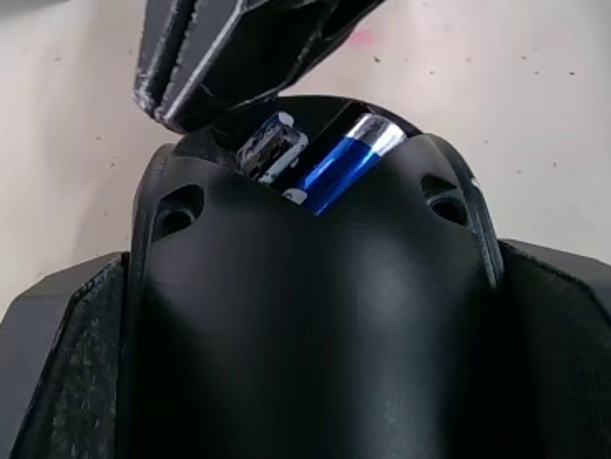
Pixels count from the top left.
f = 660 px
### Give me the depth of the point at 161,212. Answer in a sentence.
The point at 161,212 is at a depth of 95 mm.

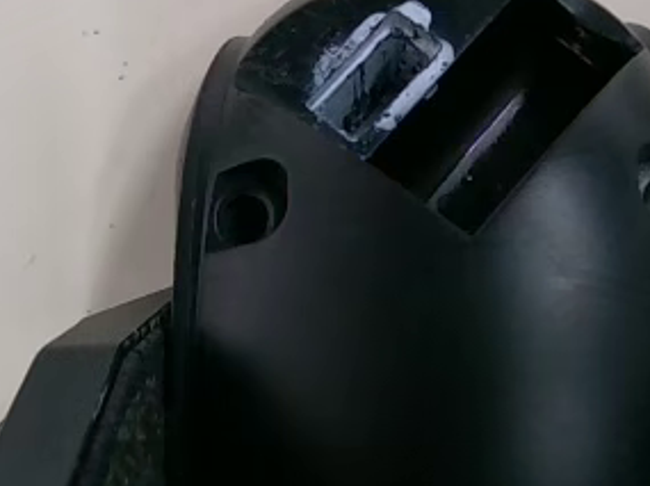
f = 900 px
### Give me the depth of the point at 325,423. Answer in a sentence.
The point at 325,423 is at a depth of 78 mm.

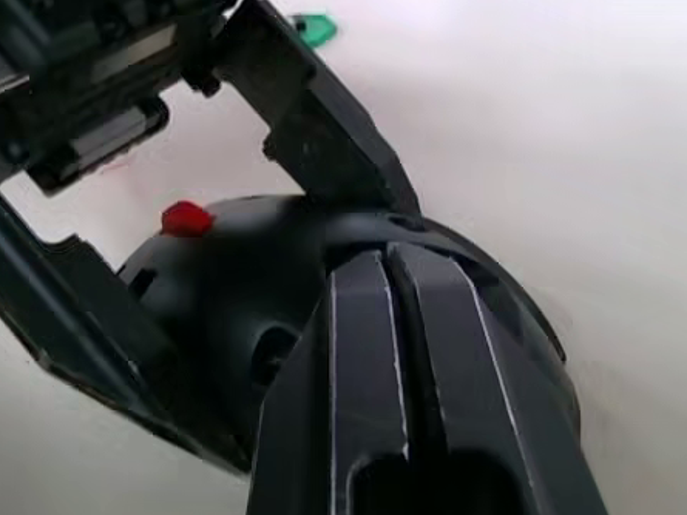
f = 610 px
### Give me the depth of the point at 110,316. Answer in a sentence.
The point at 110,316 is at a depth of 101 mm.

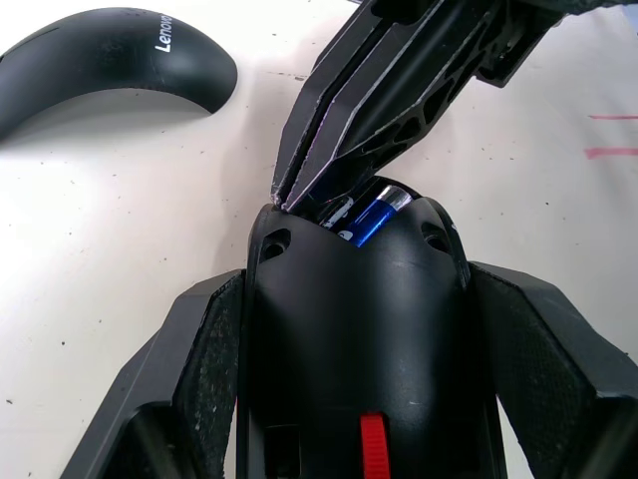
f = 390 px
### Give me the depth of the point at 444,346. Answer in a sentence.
The point at 444,346 is at a depth of 84 mm.

